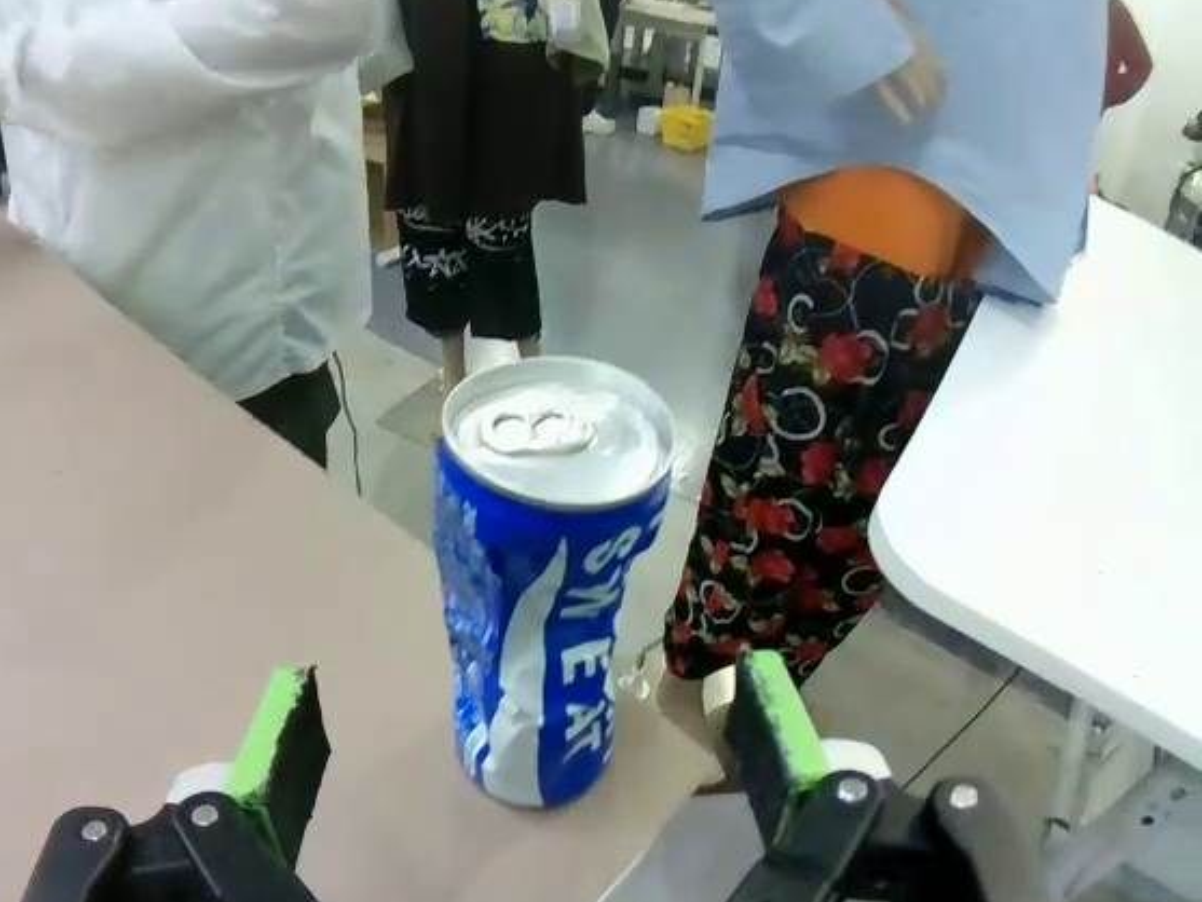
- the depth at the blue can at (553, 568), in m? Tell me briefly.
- Relative to the camera, the blue can at (553, 568) sits at a depth of 0.163 meters.
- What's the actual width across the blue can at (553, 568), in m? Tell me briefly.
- A gripper closing on the blue can at (553, 568) needs an opening of about 0.046 meters.
